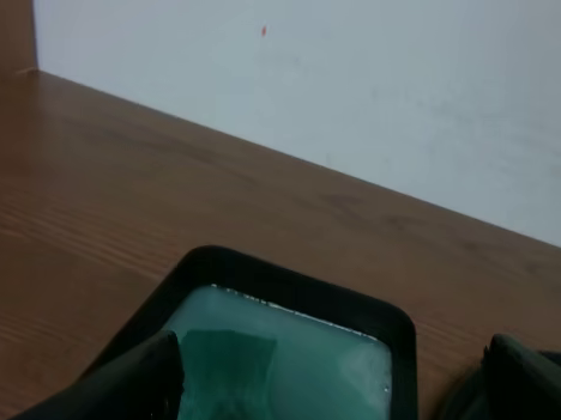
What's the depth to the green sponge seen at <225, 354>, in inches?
10.0 inches
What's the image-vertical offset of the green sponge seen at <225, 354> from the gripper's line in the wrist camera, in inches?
down: 4.8 inches
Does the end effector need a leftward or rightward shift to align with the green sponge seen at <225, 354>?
left
